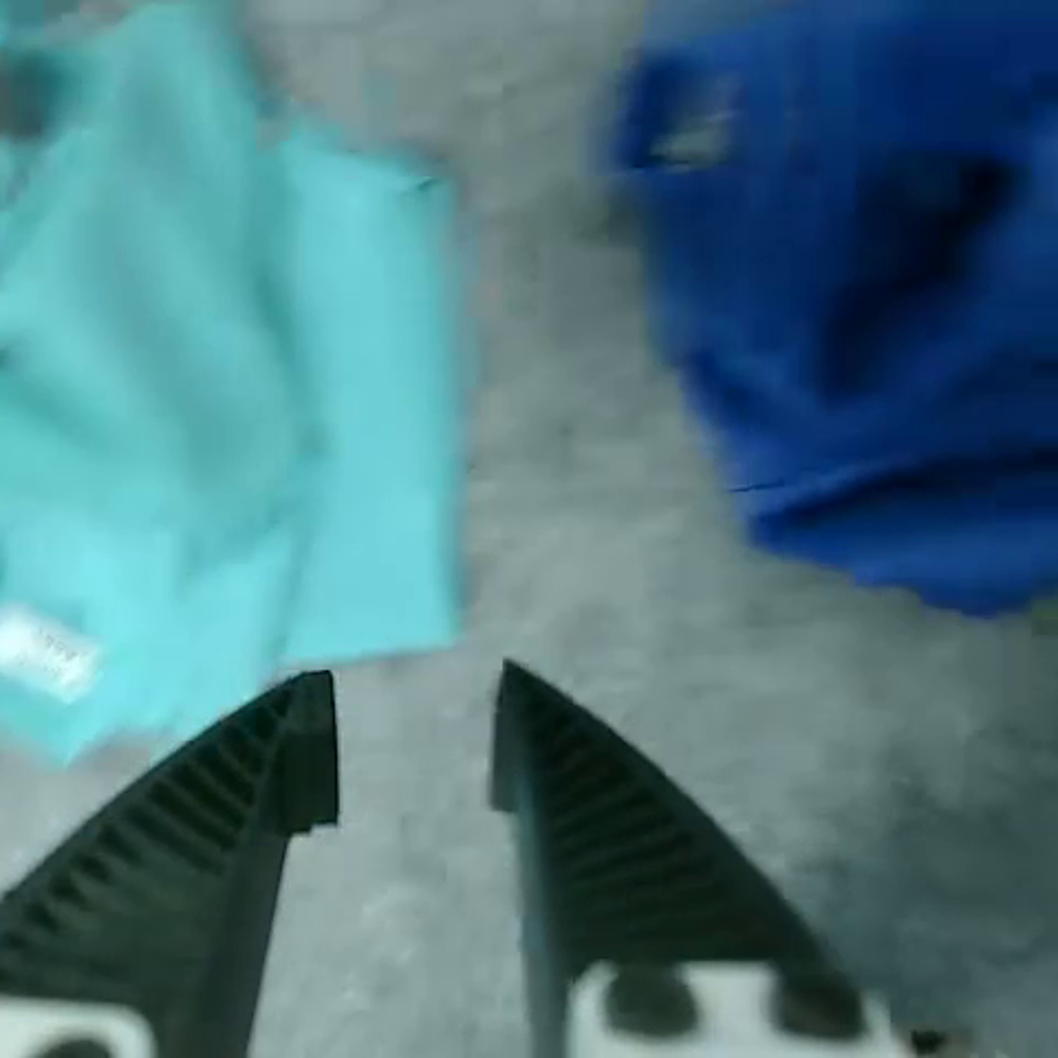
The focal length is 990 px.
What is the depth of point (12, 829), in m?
0.274
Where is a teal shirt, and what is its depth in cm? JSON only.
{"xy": [69, 395], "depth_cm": 21.3}
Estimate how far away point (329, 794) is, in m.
0.123
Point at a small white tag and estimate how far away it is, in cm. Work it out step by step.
Pixel: (20, 653)
Opposite edges: (21, 678), (44, 618)
Size in pixels = √((44 - 21)² + (678 - 618)²) = 64 px
Actual size ≈ 1.6 cm
Distance = focal length × actual size / size in pixels = 990 × 1.6 / 64 = 24.8 cm
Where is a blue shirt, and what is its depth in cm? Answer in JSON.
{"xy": [884, 287], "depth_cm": 20.6}
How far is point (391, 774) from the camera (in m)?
0.254
